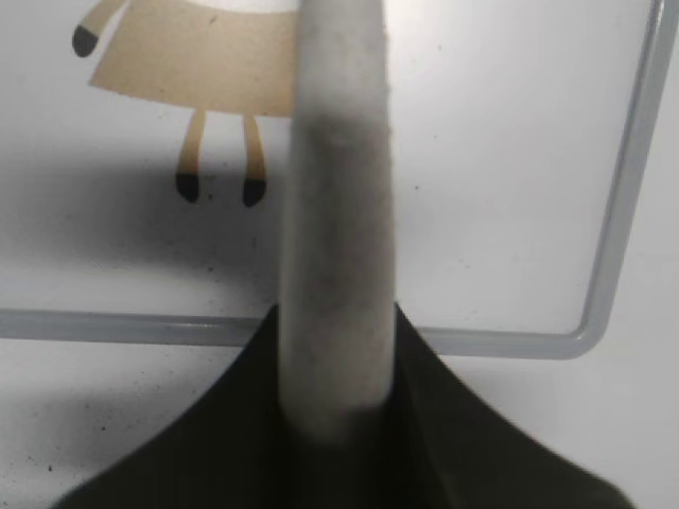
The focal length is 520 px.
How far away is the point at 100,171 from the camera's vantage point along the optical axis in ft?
0.416

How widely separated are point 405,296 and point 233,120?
64 millimetres

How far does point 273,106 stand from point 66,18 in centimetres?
4.9

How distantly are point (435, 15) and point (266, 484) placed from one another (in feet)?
0.346

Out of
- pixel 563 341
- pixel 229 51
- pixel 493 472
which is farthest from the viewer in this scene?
pixel 563 341

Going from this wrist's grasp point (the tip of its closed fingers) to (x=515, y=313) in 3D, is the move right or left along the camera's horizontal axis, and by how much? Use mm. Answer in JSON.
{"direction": "right", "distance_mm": 49}

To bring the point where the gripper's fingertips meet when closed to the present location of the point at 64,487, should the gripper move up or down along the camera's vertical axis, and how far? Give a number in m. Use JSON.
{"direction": "down", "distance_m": 0.050}

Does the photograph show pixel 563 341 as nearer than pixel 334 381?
No

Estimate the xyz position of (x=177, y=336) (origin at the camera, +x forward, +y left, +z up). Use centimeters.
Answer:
(14.2, 4.4, -2.8)

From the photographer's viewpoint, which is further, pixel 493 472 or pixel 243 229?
pixel 243 229

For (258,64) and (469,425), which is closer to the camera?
(469,425)

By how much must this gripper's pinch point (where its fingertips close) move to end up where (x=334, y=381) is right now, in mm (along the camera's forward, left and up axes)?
(-42, 0, 3)

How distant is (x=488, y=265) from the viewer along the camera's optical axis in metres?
0.141

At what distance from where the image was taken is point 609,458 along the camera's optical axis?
16.8 centimetres

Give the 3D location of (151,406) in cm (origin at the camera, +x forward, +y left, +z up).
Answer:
(15.1, 5.5, -5.0)

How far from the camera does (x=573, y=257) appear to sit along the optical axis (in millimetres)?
143

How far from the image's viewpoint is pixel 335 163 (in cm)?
7.5

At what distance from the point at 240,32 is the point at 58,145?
51mm

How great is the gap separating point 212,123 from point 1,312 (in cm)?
7.3

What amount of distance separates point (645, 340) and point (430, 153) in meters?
0.090

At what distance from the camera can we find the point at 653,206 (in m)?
0.145

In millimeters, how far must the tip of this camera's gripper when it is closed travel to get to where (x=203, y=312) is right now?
40

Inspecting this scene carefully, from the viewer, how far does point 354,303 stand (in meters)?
0.078

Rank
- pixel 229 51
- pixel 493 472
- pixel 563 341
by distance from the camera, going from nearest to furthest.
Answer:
pixel 493 472 → pixel 229 51 → pixel 563 341

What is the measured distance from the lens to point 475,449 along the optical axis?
0.067 metres

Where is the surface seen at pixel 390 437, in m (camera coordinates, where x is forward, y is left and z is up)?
(0.087, -0.008, -0.034)

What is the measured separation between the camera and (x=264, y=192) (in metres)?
0.131
